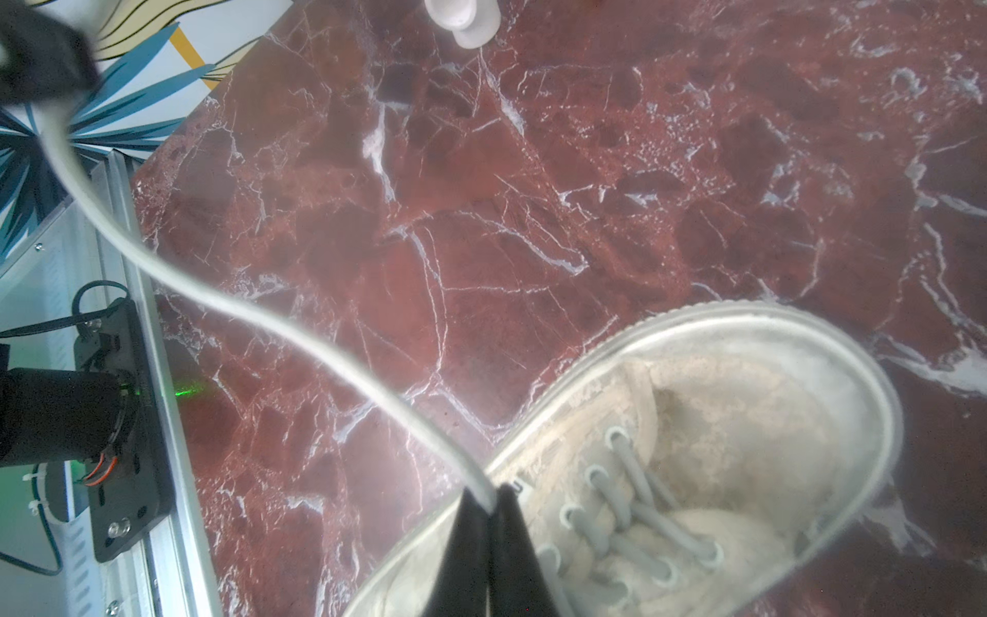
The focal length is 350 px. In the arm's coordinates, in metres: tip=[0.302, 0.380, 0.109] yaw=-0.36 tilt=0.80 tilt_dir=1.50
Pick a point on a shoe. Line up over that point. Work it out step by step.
Shoe: pixel (697, 457)
Where the gripper would land: (519, 475)
Error right in the picture ≈ 0.068 m
Error up in the picture ≈ 0.007 m
Picture right, in the arm's axes = (cos(yaw), sin(yaw)) = (cos(-0.36), sin(-0.36)) = (0.936, -0.352)
Picture up, in the arm's axes = (-sin(yaw), cos(yaw)) = (0.352, 0.936)
Move = error right × picture right + error up × picture up = 0.068 × (0.936, -0.352) + 0.007 × (0.352, 0.936) = (0.066, -0.017) m
Target = tip + move = (0.302, 0.380) + (0.066, -0.017) = (0.368, 0.363) m
Distance to move = √(0.066² + (-0.017)²) = 0.068 m
Already lined up (within 0.02 m)? 0.068 ≥ 0.02, so no
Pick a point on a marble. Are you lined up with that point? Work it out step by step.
Marble: pixel (468, 209)
Where the gripper would land: (519, 475)
Error right in the picture ≈ -0.041 m
Error up in the picture ≈ 0.146 m
Picture right, in the arm's axes = (cos(yaw), sin(yaw)) = (cos(-0.36), sin(-0.36)) = (0.936, -0.352)
Picture up, in the arm's axes = (-sin(yaw), cos(yaw)) = (0.352, 0.936)
Move = error right × picture right + error up × picture up = -0.041 × (0.936, -0.352) + 0.146 × (0.352, 0.936) = (0.013, 0.151) m
Target = tip + move = (0.302, 0.380) + (0.013, 0.151) = (0.315, 0.531) m
Distance to move = √(0.013² + 0.151²) = 0.152 m
Lined up (within 0.02 m)? 0.152 ≥ 0.02, so no
